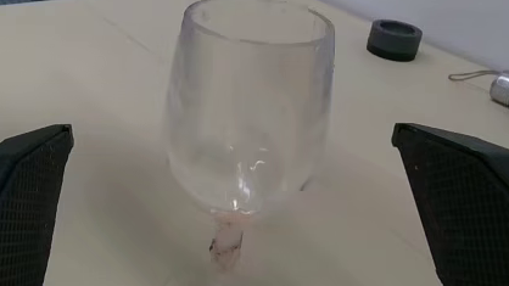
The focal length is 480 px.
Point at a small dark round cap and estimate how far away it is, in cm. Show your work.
Location: (395, 39)
Edges: (371, 35), (418, 46)
Apparent size = √((418 − 371)² + (46 − 35)²) = 48 px
Physical size ≈ 6.1 cm
Depth = focal length × physical size ÷ apparent size = 480 × 6.1 ÷ 48 = 61.0 cm
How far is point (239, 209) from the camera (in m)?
0.197
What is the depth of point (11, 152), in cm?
8.0
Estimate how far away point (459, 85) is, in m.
0.579
